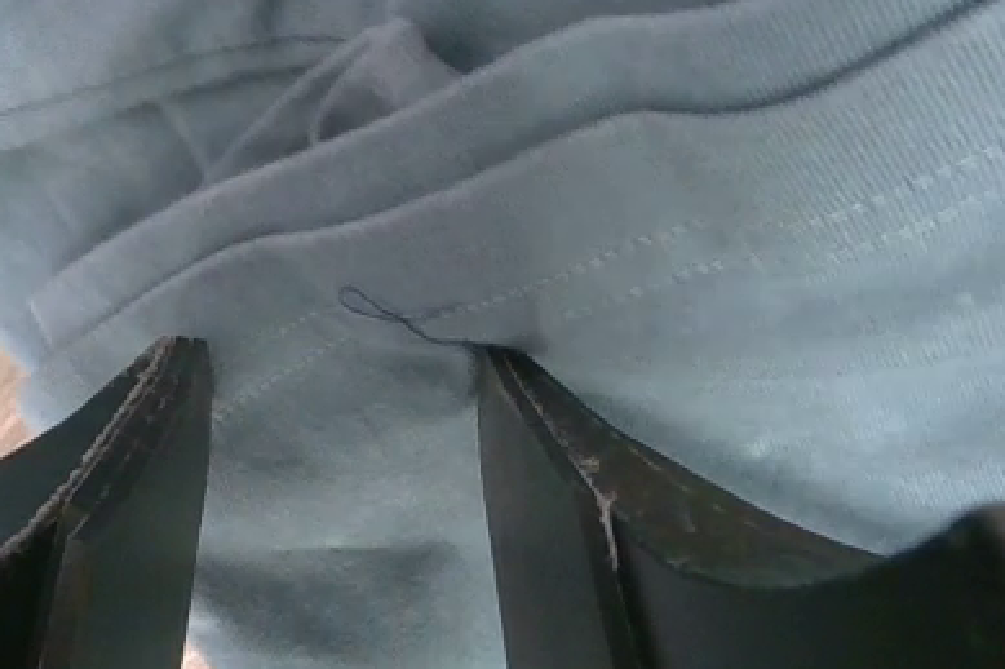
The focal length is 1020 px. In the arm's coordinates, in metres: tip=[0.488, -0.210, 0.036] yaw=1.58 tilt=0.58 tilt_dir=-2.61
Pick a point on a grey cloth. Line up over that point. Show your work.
Grey cloth: pixel (662, 1)
Spot straight below the gripper: (341, 361)
Gap right in the picture ≈ 0.039 m
Gap up in the picture ≈ 0.054 m
Picture right, in the arm's axes = (cos(yaw), sin(yaw)) = (cos(1.58), sin(1.58)) = (-0.009, 1.000)
Picture up, in the arm's axes = (-sin(yaw), cos(yaw)) = (-1.000, -0.009)
Move = gap right × picture right + gap up × picture up = 0.039 × (-0.009, 1.000) + 0.054 × (-1.000, -0.009) = (-0.054, 0.039) m
Target = tip + move = (0.488, -0.210) + (-0.054, 0.039) = (0.434, -0.171) m
Distance to move = √((-0.054)² + 0.039²) = 0.067 m
Lined up before moving (within 0.02 m)? 0.067 ≥ 0.02, so no
